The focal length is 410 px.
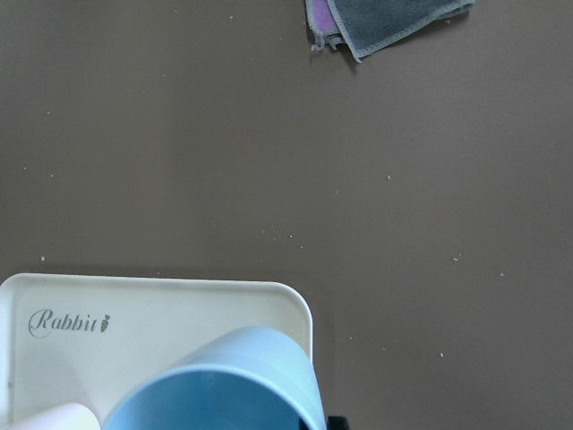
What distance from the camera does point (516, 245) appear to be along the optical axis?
1.058ft

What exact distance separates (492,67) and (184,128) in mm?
265

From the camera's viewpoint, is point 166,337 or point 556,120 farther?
point 166,337

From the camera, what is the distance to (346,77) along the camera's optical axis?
0.352 meters

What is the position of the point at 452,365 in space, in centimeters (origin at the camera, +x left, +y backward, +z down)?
(-13.0, -32.7, 12.0)

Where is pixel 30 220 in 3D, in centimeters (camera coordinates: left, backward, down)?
(25.0, -40.3, 0.7)

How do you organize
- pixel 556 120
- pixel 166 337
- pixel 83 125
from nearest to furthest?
pixel 556 120
pixel 166 337
pixel 83 125

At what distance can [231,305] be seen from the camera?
1.183ft

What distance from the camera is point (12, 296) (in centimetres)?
39.9

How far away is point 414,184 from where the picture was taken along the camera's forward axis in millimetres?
339

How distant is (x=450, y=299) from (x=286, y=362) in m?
0.184

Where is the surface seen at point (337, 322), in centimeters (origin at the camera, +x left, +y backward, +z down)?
(-4.2, -34.5, 9.0)

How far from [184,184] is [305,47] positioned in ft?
0.531

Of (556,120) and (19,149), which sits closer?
(556,120)

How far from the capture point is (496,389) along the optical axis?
32.1 centimetres

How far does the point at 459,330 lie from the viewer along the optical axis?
327 mm

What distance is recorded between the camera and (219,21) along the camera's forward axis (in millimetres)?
375

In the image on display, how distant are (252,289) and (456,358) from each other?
0.173 m

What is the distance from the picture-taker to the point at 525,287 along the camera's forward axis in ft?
1.050

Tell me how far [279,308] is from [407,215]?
0.132 meters

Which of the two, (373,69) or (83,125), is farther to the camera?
(83,125)

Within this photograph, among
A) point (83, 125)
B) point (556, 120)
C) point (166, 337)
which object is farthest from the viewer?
point (83, 125)

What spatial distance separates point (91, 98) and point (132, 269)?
0.553 ft
